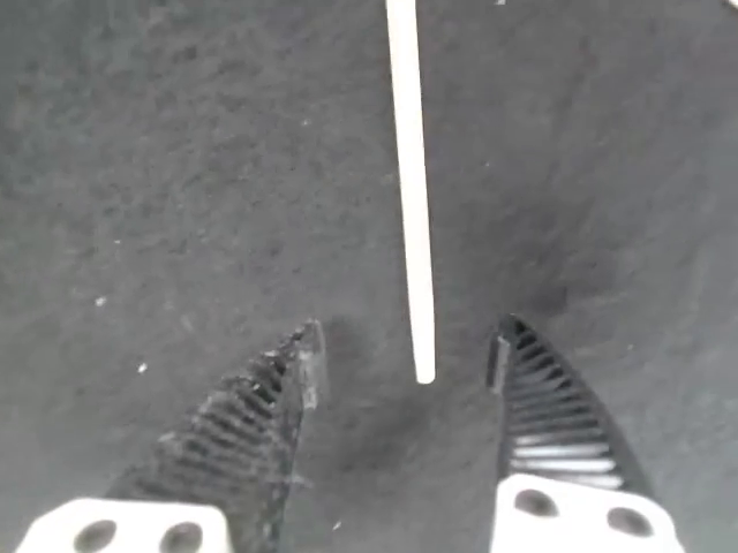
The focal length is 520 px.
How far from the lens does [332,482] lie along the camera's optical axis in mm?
158

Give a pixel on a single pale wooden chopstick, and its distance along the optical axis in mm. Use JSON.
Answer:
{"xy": [406, 173], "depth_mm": 124}

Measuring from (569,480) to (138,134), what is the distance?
104 millimetres

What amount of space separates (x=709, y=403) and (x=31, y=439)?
20.2 centimetres

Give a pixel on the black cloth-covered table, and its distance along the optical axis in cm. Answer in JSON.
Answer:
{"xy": [163, 161], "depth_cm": 11.3}

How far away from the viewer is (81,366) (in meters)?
0.126

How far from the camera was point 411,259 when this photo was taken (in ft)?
0.437

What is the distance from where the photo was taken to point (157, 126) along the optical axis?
0.110 meters

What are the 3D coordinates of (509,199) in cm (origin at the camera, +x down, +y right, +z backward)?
(-1.7, 3.7, -13.2)

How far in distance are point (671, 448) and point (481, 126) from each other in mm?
134

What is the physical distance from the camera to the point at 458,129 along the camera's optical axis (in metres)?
0.123

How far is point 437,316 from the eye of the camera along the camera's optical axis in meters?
0.142

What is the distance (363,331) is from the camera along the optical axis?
139mm

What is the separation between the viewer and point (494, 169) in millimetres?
128

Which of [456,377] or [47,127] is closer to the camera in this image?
[47,127]

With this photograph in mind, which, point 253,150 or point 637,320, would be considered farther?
point 637,320

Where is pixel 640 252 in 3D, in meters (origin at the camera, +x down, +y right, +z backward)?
(-0.004, 0.077, -0.146)

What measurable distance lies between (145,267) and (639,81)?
0.410ft
